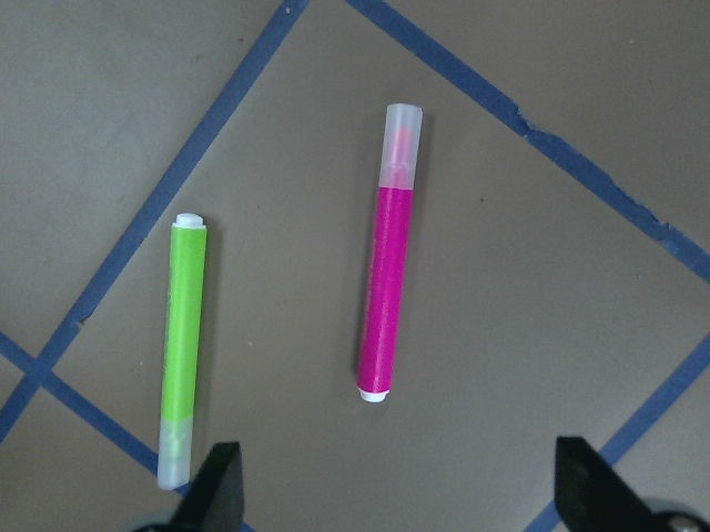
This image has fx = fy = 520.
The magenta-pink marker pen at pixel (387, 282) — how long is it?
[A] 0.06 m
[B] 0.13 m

[B]

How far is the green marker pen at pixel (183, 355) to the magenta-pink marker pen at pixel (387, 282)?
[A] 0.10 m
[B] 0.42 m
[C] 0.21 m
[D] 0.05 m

[A]

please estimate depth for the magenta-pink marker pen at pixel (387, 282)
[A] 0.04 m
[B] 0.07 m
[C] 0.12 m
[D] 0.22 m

[D]

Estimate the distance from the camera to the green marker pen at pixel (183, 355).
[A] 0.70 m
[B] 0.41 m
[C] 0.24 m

[C]

